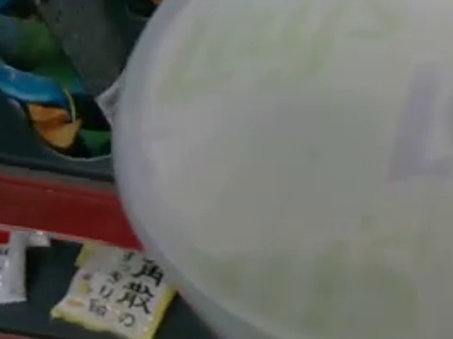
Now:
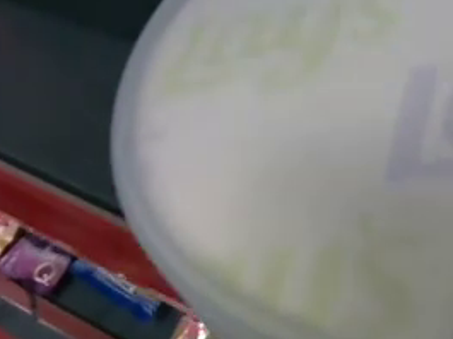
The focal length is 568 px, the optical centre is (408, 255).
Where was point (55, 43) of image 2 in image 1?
out of view
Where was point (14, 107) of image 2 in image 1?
out of view
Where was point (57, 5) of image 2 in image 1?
out of view
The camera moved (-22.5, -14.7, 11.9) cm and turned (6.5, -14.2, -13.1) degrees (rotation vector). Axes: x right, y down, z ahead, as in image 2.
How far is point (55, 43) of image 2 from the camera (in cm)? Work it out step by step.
Same point in image 1: out of view, so can't triangulate
Depth by eye ≈ 47.3 cm
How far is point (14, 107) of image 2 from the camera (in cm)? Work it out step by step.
Same point in image 1: out of view, so can't triangulate
Depth by eye ≈ 42.6 cm
